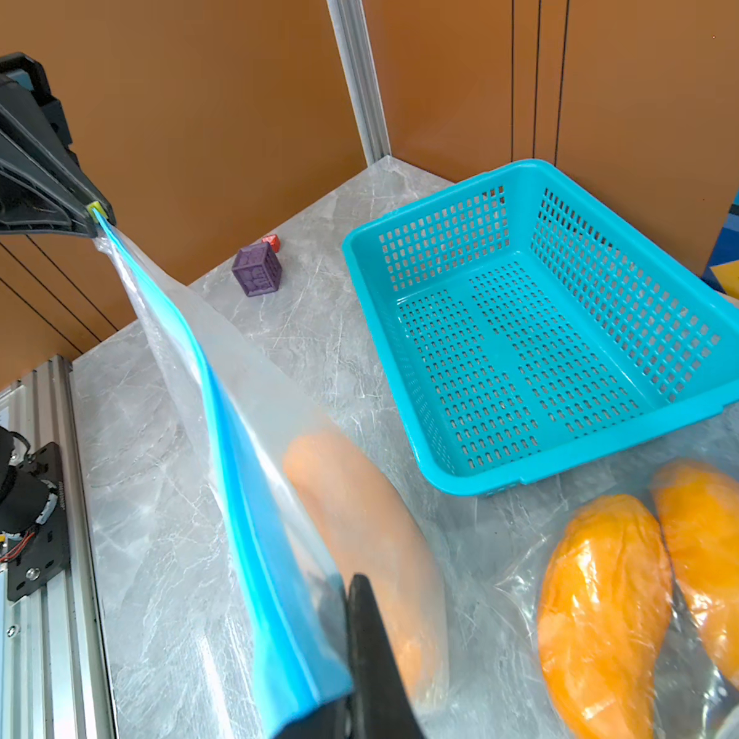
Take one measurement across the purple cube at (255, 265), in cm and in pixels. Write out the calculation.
True size ≈ 7.4 cm
Edge pixels: (248, 246), (266, 292)
Size in pixels = √((266 − 248)² + (292 − 246)²) = 49 px
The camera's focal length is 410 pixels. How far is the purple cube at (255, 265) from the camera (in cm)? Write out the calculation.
Depth = focal length × true size ÷ size in pixels = 410 × 7.4 ÷ 49 = 61.9 cm
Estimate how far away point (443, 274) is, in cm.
56.5
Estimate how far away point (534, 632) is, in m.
0.311
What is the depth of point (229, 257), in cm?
83.0
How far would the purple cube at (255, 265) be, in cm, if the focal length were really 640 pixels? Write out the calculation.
Depth = focal length × true size ÷ size in pixels = 640 × 7.4 ÷ 49 = 96.7 cm
